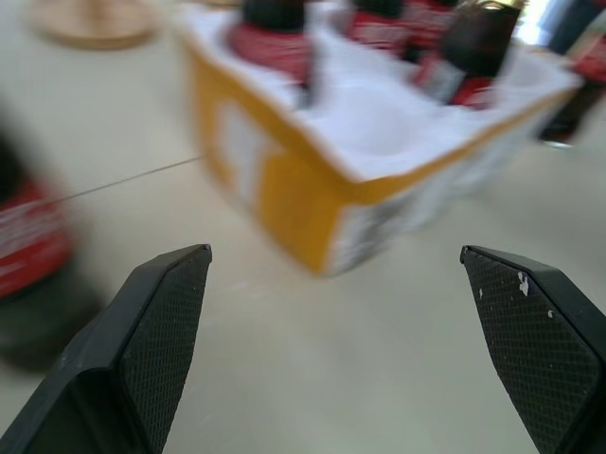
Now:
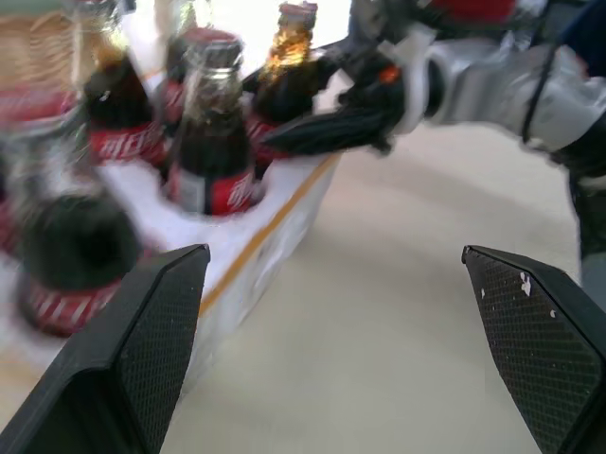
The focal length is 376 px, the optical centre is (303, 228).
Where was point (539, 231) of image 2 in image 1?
out of view
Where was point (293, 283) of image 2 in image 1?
[451, 222]
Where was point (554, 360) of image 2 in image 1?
on the gripper
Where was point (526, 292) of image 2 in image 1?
on the gripper
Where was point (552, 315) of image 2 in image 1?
on the gripper
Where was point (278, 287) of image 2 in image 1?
[437, 221]
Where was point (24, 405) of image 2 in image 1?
on the gripper
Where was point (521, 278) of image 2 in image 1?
on the gripper
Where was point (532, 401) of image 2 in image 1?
on the gripper
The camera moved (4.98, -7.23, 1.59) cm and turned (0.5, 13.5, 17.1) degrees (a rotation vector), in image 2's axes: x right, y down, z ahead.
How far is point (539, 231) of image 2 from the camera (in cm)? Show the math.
Same point in image 1: out of view, so can't triangulate
Depth ≈ 41.4 cm
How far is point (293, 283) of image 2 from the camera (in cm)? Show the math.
Same point in image 1: (451, 222)
Lens distortion: small
Corrected for the turn = (451, 222) rotated by (-0.5, -13.5, -17.1) degrees = (350, 197)
Parallax in y = 197 − 283 = -86 px
Pixels from centre = 197 − 228 = -31 px
Depth = (focal length × move down − pixels from centre × move ahead) / parallax = (376 × (-7.23) − (-31) × 1.59) / (-86) = (-2718.48 − (-49.29)) / (-86) = -2669.19 / (-86) = 31.0 cm
